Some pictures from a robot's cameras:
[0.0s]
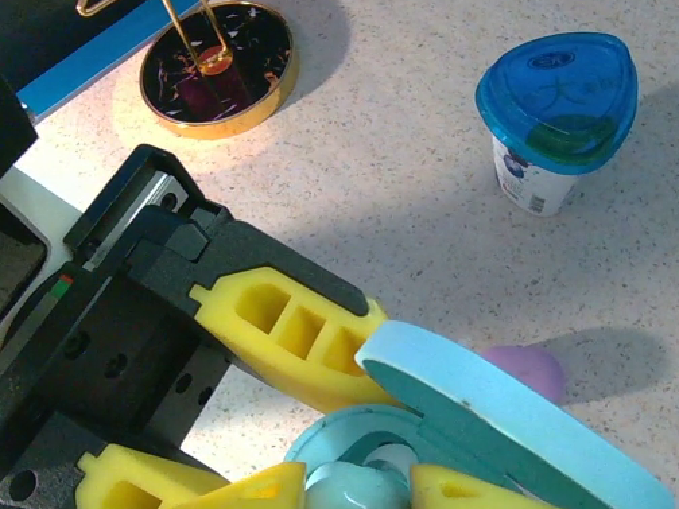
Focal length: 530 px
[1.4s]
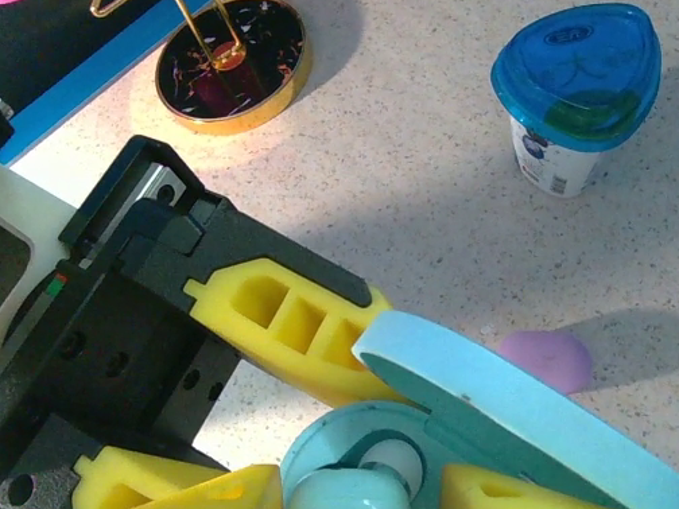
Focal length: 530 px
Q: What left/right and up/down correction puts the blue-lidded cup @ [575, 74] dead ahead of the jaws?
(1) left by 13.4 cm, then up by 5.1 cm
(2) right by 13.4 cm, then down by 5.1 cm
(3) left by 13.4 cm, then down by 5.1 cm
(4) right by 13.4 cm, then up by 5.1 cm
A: (4)
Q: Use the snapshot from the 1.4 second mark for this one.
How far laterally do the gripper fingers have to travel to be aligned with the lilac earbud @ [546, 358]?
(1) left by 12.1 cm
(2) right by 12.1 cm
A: (2)
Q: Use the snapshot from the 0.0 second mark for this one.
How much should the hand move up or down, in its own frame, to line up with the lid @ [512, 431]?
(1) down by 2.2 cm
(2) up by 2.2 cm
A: (2)
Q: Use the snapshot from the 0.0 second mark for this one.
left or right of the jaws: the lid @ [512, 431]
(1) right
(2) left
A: (1)
